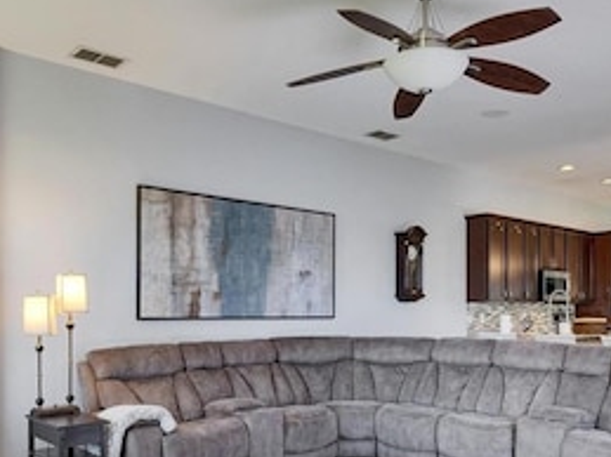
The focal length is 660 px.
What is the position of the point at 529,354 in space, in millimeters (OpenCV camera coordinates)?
(1763, 1000, 5011)

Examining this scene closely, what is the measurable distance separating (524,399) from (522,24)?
2986 millimetres

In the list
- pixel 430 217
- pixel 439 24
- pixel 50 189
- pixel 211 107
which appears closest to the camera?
pixel 439 24

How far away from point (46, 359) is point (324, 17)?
9.78 feet

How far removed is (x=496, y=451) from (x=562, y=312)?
5.12 meters

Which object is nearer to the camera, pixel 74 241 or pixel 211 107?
pixel 74 241

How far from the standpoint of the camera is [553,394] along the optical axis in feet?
15.5

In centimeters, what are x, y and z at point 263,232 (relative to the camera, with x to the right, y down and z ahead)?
(-37, 6, 599)

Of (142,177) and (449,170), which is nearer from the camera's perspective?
(142,177)

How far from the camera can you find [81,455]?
4.24 metres

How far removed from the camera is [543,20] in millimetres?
2930

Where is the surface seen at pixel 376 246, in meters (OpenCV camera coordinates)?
(0.77, 0.22, 7.06)

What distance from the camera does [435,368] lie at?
557 centimetres

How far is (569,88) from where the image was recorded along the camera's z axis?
16.6ft

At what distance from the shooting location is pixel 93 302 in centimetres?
489

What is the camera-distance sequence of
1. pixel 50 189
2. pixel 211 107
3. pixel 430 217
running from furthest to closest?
pixel 430 217 > pixel 211 107 > pixel 50 189

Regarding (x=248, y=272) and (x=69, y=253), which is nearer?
(x=69, y=253)

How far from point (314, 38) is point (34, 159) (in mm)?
2114

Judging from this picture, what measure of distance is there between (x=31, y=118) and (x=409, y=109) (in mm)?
2616

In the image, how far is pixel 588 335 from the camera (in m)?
9.31

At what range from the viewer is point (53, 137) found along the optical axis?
488 centimetres

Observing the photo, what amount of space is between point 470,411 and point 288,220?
2400mm

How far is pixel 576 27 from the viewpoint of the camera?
13.1 feet
